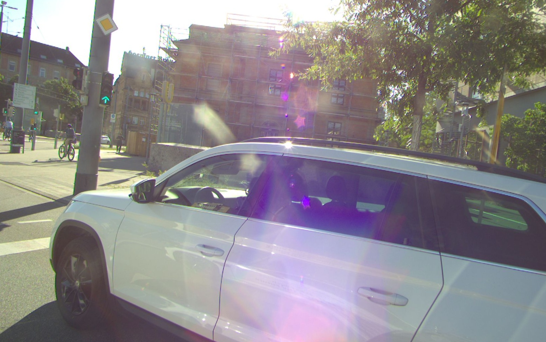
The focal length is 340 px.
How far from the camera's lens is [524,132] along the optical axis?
19422mm

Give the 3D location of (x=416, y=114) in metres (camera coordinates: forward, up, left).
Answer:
(4.54, 0.75, -1.96)

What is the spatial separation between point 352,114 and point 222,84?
13.1 meters

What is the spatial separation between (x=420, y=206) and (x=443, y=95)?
3.71 meters

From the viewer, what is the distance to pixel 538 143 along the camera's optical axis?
738 inches

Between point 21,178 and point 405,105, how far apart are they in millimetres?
12159

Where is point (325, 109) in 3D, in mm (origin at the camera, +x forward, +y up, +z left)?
(32738, 5727, -5132)

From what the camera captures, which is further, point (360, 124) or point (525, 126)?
point (360, 124)

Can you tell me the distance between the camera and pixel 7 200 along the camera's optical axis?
7.84 metres

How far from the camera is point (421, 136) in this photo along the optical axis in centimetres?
451

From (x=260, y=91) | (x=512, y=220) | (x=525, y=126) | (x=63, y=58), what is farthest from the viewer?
(x=63, y=58)

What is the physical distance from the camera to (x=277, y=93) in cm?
3834

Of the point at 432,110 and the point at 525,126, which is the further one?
the point at 525,126

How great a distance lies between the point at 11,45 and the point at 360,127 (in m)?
79.9

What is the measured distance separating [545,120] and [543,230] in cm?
2278

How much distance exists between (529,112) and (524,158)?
2.52 metres

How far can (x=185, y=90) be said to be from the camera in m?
33.4

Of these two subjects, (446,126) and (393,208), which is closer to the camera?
(393,208)

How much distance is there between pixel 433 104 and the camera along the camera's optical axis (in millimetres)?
5109

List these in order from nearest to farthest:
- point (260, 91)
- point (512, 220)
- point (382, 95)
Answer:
1. point (512, 220)
2. point (382, 95)
3. point (260, 91)

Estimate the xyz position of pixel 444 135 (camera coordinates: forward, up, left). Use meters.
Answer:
(28.07, 2.89, -14.57)

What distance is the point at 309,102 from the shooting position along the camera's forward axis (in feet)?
105

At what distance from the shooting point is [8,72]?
73484 mm
